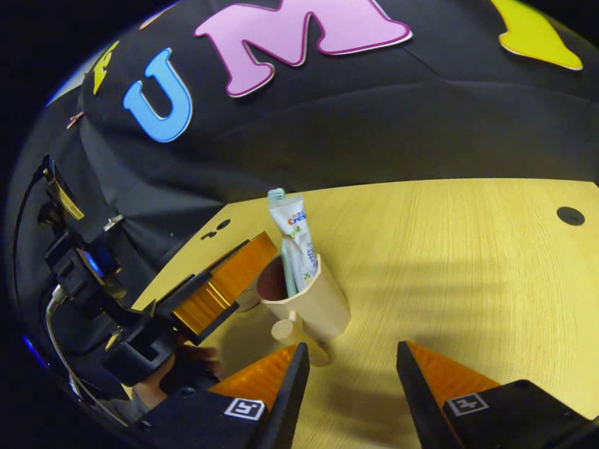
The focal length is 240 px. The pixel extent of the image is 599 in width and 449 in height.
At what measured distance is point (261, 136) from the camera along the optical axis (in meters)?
0.495

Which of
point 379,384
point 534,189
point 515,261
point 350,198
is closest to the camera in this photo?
point 379,384

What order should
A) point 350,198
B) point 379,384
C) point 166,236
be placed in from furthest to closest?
point 166,236 > point 350,198 > point 379,384

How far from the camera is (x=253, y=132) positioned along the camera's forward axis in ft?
1.618

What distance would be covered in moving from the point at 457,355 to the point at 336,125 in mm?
438

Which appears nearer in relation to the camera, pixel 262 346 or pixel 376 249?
pixel 262 346

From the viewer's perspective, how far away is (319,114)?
15.54 inches

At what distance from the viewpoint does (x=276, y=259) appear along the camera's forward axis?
24.4cm

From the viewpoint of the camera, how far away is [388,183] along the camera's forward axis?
1.515ft

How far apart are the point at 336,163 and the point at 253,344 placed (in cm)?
41.9

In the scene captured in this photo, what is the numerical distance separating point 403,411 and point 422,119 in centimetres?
44.5

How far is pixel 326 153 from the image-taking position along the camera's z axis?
47.3cm

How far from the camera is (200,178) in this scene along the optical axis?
0.734 metres

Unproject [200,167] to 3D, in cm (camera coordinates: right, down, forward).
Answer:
(-32.5, -20.8, 68.3)

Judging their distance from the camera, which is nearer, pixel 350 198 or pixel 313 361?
pixel 313 361

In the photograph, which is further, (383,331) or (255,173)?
(255,173)

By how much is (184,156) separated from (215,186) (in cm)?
16.8

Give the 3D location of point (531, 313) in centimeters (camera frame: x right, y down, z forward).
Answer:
(21.6, 9.5, 12.3)

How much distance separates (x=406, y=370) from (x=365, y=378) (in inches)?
4.45

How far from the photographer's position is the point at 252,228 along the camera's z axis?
59.5 cm

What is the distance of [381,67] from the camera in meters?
0.269

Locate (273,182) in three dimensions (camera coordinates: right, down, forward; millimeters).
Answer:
(-75, -132, 638)

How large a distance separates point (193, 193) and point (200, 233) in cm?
18.6
